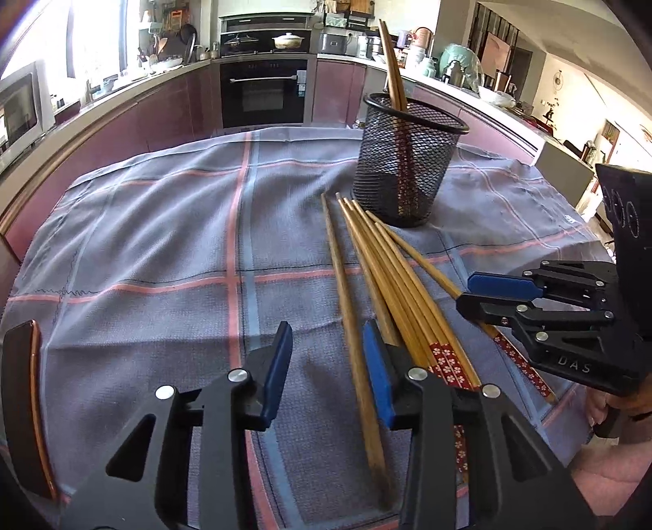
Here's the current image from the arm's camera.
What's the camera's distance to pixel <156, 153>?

0.250 metres.

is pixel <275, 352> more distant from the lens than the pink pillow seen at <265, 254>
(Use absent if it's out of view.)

absent

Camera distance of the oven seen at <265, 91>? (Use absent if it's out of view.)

1.720 metres.

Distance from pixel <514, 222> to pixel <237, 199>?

0.307 metres.

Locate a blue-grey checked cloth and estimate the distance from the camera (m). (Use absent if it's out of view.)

<163, 244>, 0.158 metres

